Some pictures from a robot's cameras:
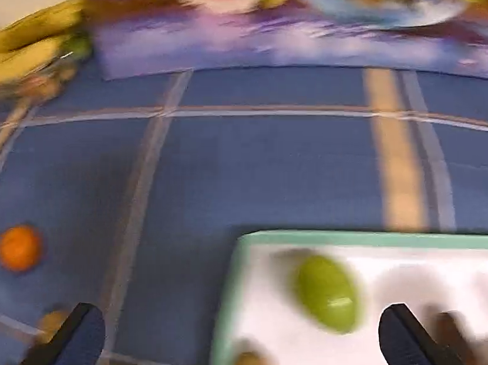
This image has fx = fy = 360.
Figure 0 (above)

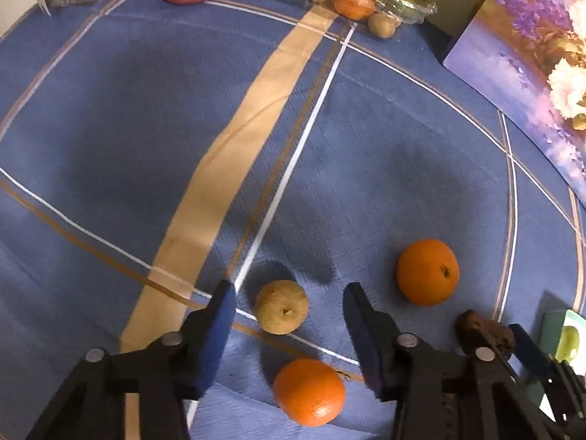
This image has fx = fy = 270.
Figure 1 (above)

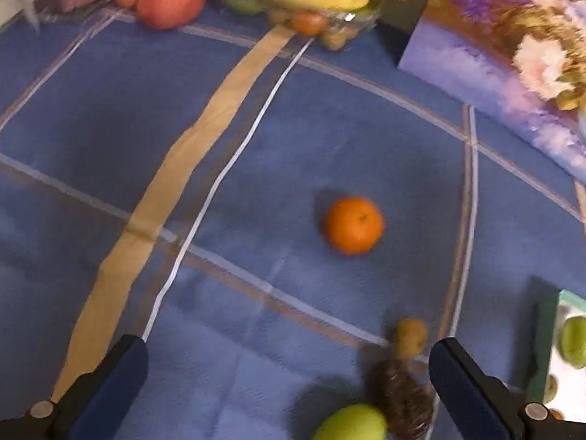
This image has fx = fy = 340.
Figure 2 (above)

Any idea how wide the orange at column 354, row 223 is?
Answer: 4 cm
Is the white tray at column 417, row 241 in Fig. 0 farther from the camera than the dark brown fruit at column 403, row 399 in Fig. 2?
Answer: yes
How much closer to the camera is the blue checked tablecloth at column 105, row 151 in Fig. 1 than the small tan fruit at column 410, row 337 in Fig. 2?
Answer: 6 cm
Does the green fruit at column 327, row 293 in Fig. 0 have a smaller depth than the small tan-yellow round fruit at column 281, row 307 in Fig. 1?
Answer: no
